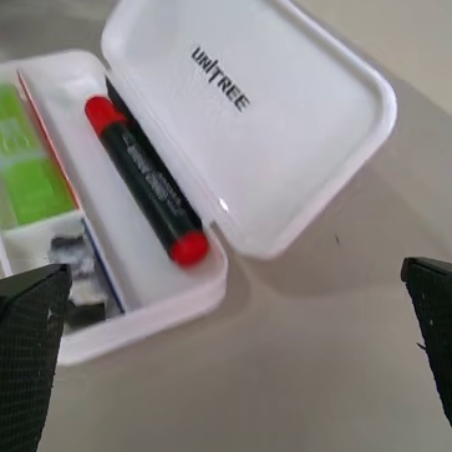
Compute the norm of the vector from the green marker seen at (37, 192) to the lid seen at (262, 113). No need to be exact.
They're about 115 millimetres apart.

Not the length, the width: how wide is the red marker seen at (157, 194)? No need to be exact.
Something like 17 millimetres.

